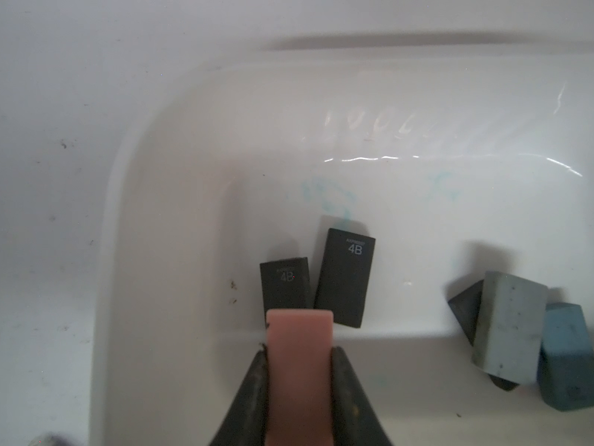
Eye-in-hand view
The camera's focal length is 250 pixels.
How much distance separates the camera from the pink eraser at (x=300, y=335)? approximately 8.8 centimeters
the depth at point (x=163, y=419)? approximately 9.5 centimeters
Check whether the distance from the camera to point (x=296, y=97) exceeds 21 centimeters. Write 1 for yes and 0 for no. 0
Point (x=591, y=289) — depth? approximately 13.9 centimeters
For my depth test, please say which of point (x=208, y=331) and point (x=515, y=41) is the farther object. point (x=515, y=41)
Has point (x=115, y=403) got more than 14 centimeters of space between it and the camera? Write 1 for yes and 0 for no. 0
